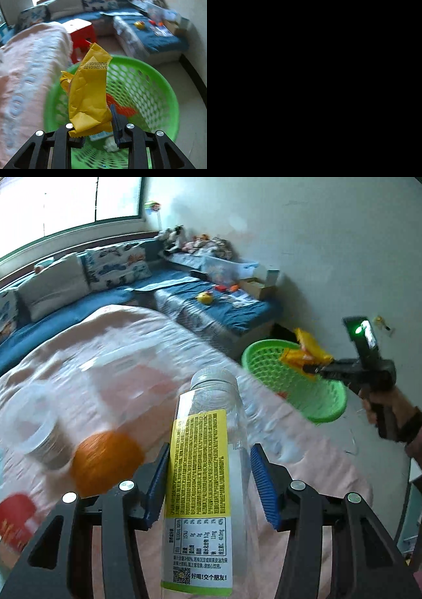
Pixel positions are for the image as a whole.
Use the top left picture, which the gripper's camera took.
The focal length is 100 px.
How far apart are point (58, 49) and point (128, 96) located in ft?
0.84

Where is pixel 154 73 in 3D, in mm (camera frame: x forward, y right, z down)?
(217, 120, -26)

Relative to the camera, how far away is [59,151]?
1.96 inches

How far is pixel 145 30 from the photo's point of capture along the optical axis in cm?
86.2

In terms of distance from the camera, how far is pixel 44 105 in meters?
0.15

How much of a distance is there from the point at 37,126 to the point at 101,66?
139 millimetres

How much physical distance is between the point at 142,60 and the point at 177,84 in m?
0.52

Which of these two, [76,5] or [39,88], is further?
[76,5]

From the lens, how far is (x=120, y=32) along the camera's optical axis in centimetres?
100.5

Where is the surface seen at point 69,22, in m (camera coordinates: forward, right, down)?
(0.746, -0.298, -0.555)

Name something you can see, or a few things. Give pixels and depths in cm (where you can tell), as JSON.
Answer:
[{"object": "blue sofa", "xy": [150, 37], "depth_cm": 79.0}, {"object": "green mesh basket", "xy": [155, 76]}, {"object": "red scrap", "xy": [122, 108], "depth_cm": 32.3}, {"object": "crumpled yellow wrapper", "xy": [89, 93], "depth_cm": 8.2}, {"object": "red stool", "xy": [82, 36], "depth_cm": 71.1}]

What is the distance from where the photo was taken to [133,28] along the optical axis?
890 mm

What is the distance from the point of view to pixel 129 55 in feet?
3.44

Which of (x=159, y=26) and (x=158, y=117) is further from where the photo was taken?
(x=159, y=26)

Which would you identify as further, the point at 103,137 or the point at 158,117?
the point at 103,137

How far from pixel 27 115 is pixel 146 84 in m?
0.28

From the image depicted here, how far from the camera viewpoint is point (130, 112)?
310 millimetres

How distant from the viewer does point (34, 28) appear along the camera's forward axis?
32.0cm
